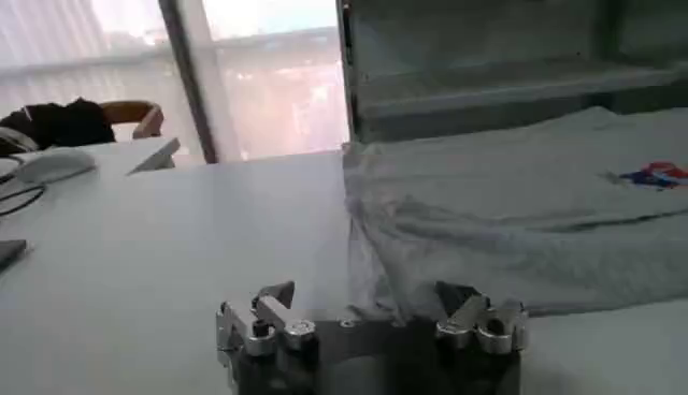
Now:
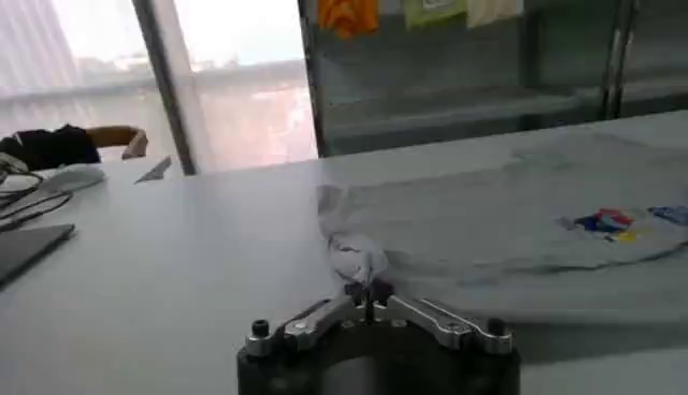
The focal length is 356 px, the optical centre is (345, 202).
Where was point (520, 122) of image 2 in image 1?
[586, 102]
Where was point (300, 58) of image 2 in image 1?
[334, 27]
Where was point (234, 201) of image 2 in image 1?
[253, 207]
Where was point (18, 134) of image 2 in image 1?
[27, 108]
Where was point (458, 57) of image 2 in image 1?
[517, 22]
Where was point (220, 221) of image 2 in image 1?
[231, 242]
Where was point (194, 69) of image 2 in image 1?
[214, 36]
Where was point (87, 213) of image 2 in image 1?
[59, 216]
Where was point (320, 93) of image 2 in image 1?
[355, 64]
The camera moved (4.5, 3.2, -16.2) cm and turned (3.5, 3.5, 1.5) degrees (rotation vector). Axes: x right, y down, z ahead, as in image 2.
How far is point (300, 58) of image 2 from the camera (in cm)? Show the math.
Match in image 1: (334, 27)
Lens distortion: small
Without the rotation = (334, 27) rotated by (-3.5, -3.5, -1.5) degrees = (309, 53)
Shift in x = 309 - 300 = 9 px, too small to triangulate
Estimated depth ≈ 164.4 cm
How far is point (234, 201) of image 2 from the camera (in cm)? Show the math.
Match in image 1: (253, 207)
Lens distortion: small
Without the rotation = (253, 207) rotated by (-3.5, -3.5, -1.5) degrees = (230, 232)
Shift in y = 232 - 201 = 31 px
Pixels from centre = 232 - 202 = 30 px
Depth = (focal length × move down - pixels from centre × move ahead) / shift = (356 × 3.2 - 30 × (-16.2)) / 31 = (1139.2 - (-486)) / 31 = 1625.2 / 31 = 52.4 cm
